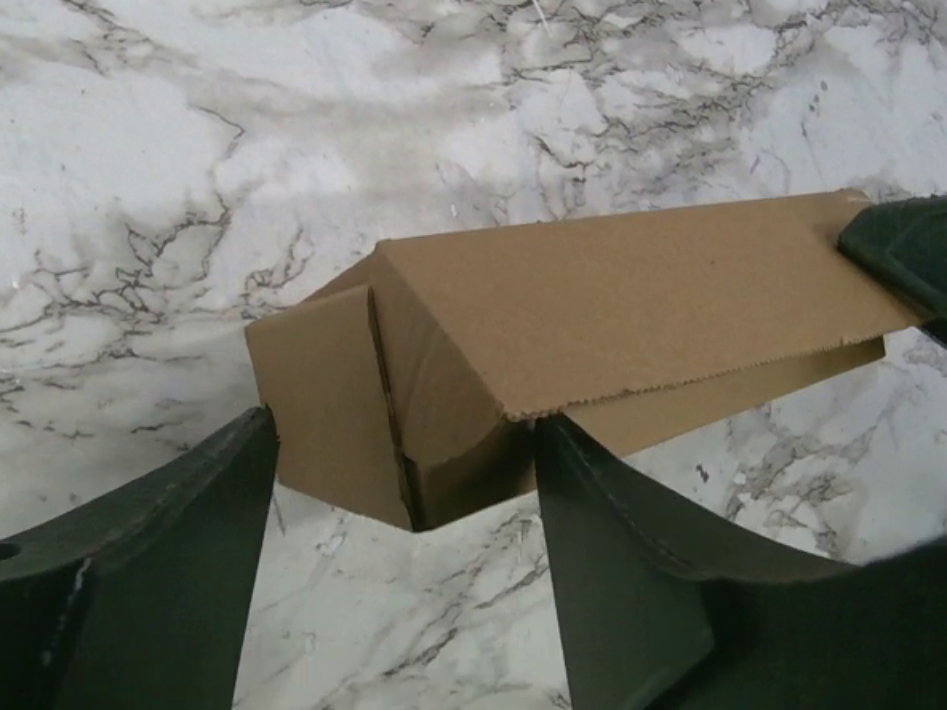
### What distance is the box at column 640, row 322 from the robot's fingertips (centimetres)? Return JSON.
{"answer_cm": 5.4}

